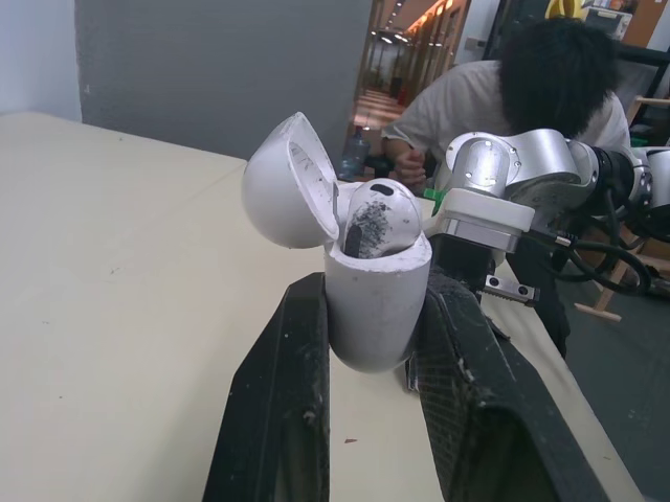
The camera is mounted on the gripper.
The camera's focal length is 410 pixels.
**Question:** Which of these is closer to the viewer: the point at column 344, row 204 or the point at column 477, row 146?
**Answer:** point at column 344, row 204

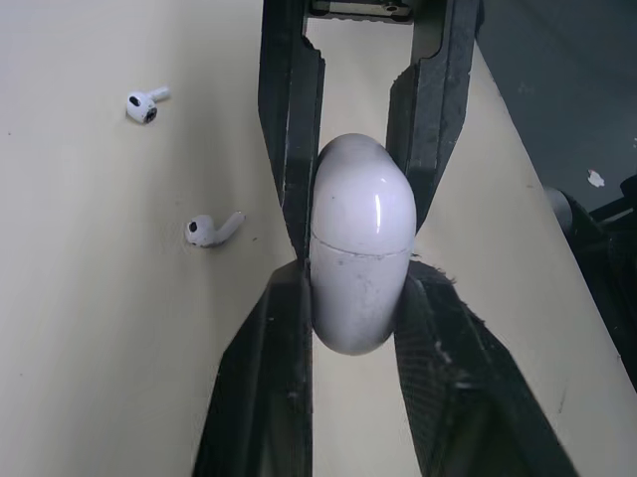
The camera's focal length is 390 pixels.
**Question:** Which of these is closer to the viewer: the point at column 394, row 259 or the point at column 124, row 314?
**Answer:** point at column 394, row 259

